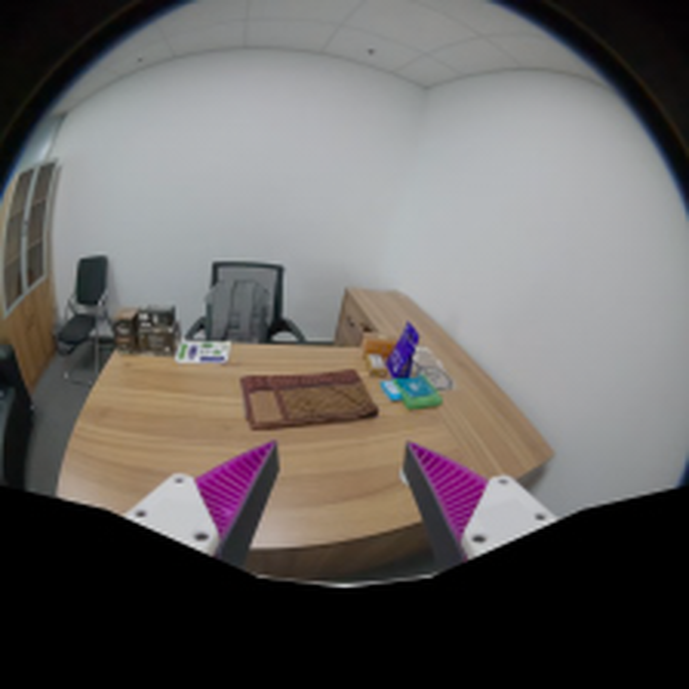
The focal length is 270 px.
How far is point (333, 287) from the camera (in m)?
2.136
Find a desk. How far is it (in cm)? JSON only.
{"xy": [155, 432], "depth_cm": 51.7}
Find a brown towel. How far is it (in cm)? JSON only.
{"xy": [309, 398], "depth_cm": 75.5}
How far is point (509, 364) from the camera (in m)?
1.091
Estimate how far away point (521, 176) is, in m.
0.888
